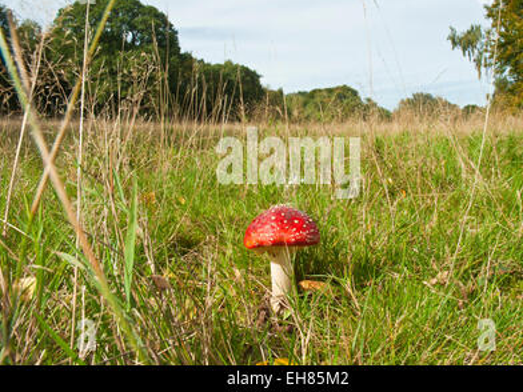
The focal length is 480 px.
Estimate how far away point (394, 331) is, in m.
0.452
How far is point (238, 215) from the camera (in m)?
0.774
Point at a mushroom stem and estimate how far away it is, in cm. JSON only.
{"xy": [280, 278], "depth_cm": 57.9}
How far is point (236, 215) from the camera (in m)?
0.757
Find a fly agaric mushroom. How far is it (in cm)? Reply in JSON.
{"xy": [280, 244], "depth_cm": 55.8}
